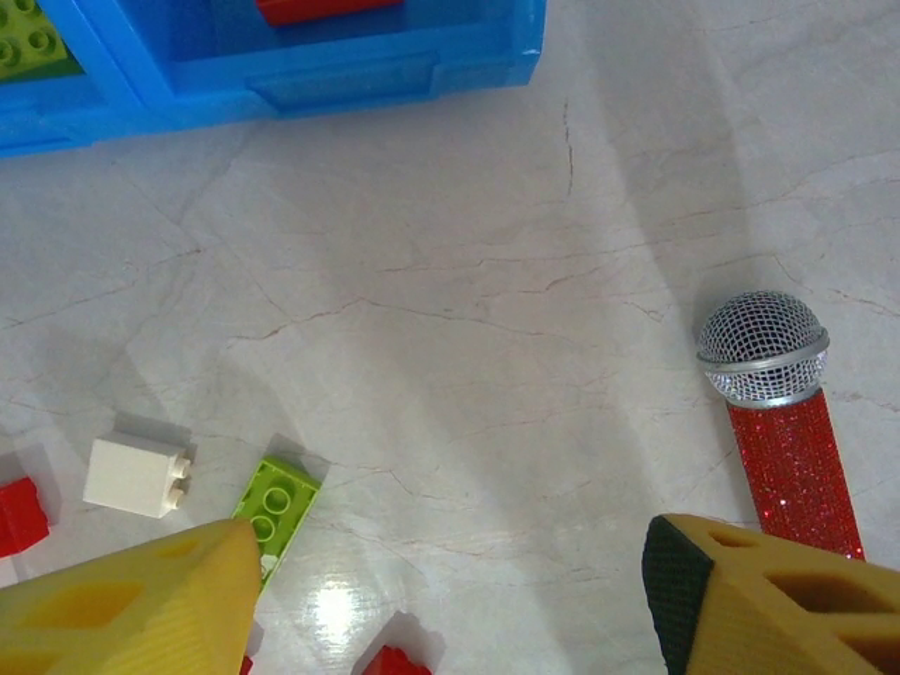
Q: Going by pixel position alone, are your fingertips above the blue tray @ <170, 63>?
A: Nope.
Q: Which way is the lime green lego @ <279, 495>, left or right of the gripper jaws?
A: Left.
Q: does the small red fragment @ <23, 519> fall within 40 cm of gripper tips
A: yep
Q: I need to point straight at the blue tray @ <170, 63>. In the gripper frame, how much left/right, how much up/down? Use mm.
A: Aligning the claw with the blue tray @ <170, 63> in the gripper's frame takes 105 mm to the left and 75 mm up.
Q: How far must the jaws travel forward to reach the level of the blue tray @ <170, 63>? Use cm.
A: Around 16.3 cm to go.
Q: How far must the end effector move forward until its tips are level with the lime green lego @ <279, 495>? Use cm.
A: I'd say 13.9 cm.
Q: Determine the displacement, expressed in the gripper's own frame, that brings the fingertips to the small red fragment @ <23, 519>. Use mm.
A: Move 202 mm to the left, 119 mm down and 127 mm forward.
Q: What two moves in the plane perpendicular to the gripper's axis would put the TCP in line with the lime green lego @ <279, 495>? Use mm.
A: The sideways and vertical offset from the gripper's axis to the lime green lego @ <279, 495> is 82 mm to the left and 114 mm down.
